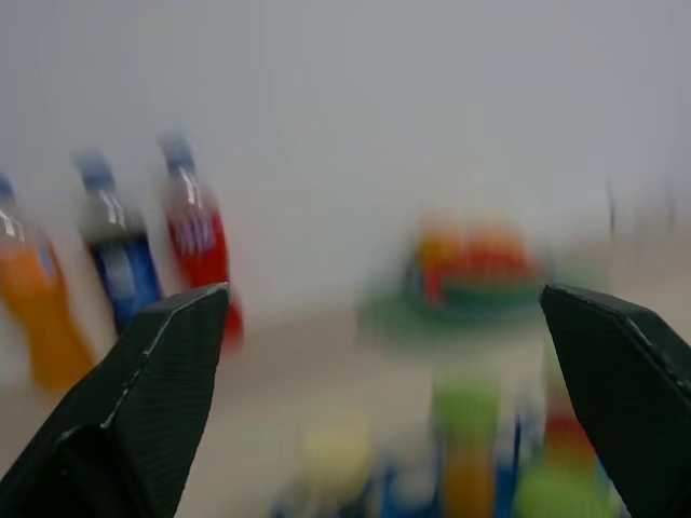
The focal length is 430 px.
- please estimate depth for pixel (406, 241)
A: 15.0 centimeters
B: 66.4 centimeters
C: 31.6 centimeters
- B: 66.4 centimeters
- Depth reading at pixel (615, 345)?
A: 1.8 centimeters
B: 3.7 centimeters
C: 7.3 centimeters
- C: 7.3 centimeters
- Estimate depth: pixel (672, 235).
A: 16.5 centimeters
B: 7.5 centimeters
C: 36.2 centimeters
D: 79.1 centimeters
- D: 79.1 centimeters
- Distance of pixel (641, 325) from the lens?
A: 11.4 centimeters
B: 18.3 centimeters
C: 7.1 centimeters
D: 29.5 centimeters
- C: 7.1 centimeters
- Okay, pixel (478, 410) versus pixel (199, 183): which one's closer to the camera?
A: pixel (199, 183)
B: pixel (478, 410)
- B: pixel (478, 410)
